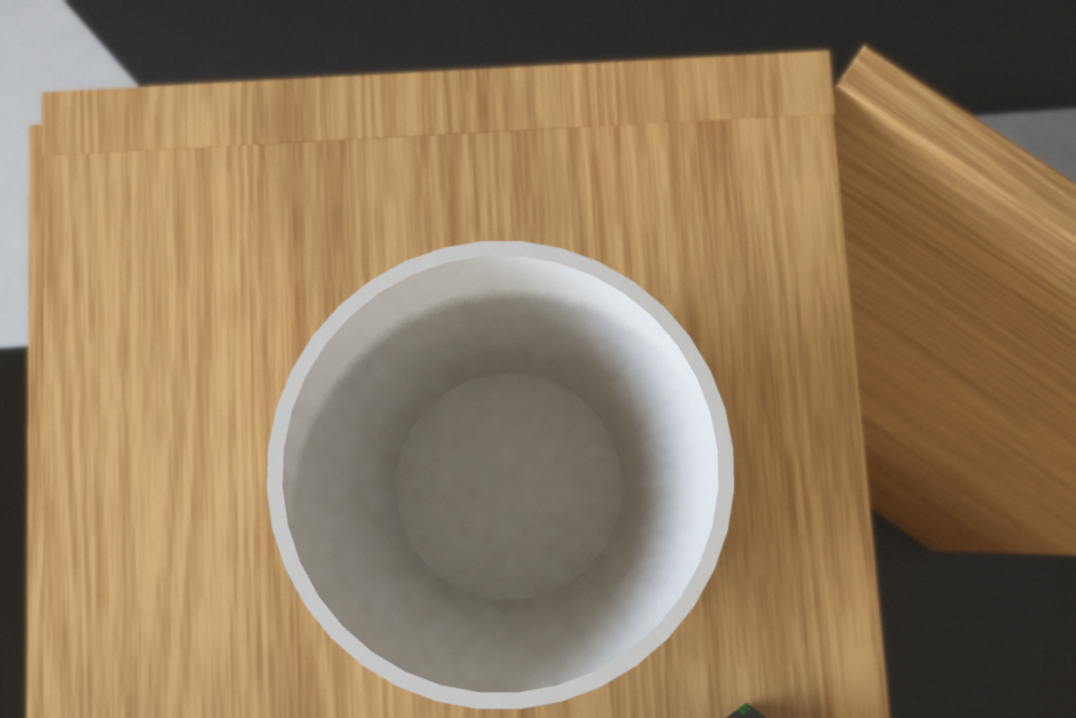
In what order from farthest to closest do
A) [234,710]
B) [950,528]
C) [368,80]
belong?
[950,528] > [368,80] > [234,710]

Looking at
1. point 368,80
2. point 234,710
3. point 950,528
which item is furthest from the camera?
point 950,528

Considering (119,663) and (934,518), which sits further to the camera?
(934,518)

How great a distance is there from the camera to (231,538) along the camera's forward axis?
311 millimetres

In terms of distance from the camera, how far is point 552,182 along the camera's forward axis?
32.4cm

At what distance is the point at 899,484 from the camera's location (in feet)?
2.305

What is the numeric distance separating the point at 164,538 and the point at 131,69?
1.000 meters

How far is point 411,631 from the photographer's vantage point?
0.834ft

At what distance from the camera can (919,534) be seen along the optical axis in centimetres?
79.2

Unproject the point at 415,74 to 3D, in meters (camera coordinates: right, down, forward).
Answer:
(-0.033, -0.076, 0.328)

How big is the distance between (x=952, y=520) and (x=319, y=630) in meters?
0.485

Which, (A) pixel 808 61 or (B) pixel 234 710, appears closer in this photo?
(B) pixel 234 710

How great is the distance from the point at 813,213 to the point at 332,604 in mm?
166

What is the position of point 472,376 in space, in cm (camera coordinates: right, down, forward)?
(-1.6, 0.4, 31.0)

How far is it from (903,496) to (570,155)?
1.533 feet

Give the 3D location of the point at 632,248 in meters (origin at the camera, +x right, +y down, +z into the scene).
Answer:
(0.025, -0.029, 0.322)

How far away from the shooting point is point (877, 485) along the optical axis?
2.433ft

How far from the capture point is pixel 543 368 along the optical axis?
30.5 centimetres

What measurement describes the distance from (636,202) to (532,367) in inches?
2.12

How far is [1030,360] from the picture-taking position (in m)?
0.414

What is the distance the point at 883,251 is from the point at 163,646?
256 millimetres

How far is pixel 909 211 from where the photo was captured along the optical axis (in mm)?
370
